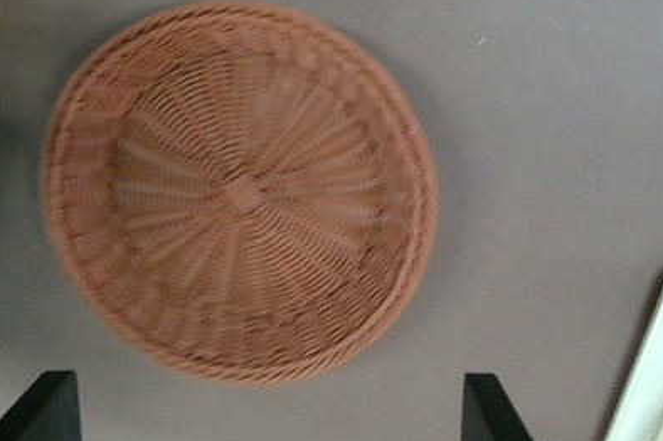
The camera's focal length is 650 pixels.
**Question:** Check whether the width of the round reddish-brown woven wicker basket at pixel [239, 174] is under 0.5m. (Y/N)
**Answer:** Y.

